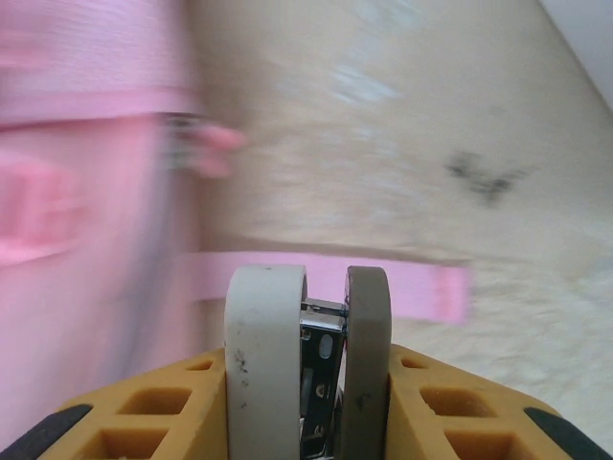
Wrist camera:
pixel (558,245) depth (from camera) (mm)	165
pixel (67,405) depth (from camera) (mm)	65
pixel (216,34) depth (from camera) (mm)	207
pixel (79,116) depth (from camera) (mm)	136
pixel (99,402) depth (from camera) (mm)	65
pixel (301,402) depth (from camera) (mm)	78
